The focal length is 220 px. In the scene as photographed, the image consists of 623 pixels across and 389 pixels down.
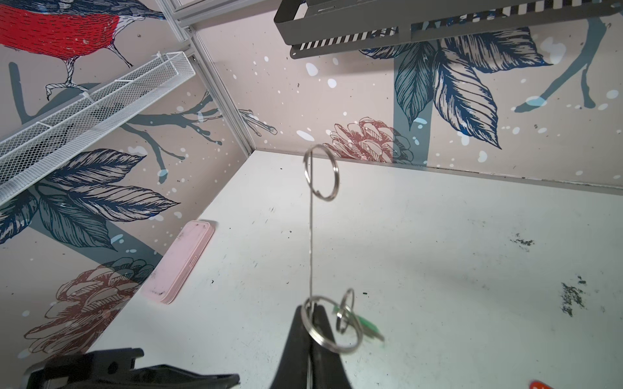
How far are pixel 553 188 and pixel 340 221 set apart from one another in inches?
17.12

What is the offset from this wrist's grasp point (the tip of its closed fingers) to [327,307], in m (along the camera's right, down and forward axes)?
(0.033, 0.154, 0.317)

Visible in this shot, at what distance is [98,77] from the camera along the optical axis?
0.50 metres

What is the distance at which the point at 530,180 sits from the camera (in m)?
0.47

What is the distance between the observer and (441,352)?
33.2cm

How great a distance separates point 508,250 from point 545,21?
1.086 ft

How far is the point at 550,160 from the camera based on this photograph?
1.486ft

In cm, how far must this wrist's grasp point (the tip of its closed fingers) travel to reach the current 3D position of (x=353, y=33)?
34.9

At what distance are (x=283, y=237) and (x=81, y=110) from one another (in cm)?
46.0

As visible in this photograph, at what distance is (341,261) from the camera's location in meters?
0.47

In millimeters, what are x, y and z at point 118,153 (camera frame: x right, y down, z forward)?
(-486, -89, 551)

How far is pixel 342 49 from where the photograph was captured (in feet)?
1.17

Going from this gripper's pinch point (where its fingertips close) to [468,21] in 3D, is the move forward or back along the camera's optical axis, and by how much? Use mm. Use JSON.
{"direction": "forward", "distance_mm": 175}

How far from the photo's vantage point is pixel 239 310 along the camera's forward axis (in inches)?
18.05

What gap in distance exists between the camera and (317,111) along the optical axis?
2.098ft

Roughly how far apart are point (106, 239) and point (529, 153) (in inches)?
39.63

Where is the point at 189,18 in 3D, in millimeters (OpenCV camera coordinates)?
(-314, -421, 567)

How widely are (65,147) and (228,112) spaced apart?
439 millimetres

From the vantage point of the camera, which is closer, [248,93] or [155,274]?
[155,274]

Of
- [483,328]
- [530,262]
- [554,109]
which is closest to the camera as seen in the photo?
[483,328]

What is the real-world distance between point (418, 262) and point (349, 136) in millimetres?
370

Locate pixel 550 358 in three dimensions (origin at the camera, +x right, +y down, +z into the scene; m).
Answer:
(0.328, 0.214, 0.298)

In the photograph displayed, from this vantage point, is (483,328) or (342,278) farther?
(342,278)

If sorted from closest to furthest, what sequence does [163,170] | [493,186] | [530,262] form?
[530,262]
[493,186]
[163,170]

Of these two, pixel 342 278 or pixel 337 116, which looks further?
pixel 337 116

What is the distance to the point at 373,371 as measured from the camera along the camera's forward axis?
0.34 metres

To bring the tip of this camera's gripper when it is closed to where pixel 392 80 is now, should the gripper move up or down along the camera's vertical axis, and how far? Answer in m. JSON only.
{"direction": "up", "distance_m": 0.285}
